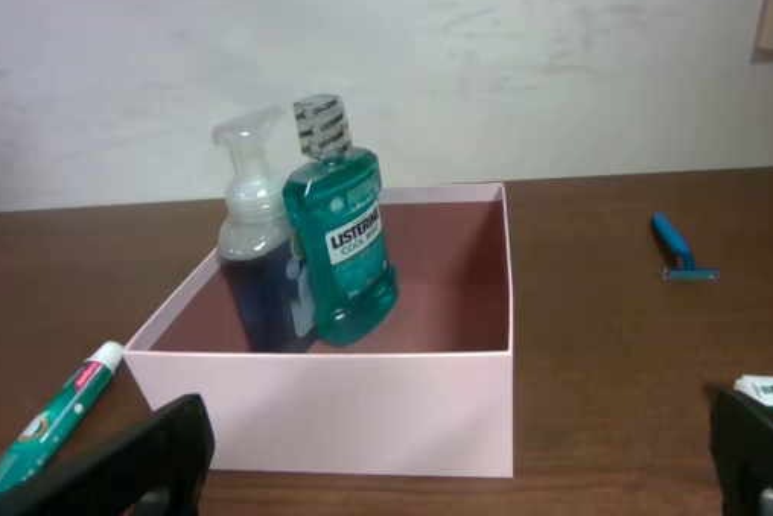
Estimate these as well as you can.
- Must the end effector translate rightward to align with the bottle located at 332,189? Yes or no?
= No
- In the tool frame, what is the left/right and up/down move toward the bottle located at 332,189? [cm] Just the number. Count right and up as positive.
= [-7.5, -3.0]
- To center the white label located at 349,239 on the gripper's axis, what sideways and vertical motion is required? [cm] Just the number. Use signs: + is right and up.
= [-6.8, -6.7]
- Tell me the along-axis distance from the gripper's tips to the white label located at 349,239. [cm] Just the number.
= 23.2
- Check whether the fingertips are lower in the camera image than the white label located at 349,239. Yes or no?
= Yes
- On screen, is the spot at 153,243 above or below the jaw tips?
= Above
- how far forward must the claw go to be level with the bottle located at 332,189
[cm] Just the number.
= 22.7
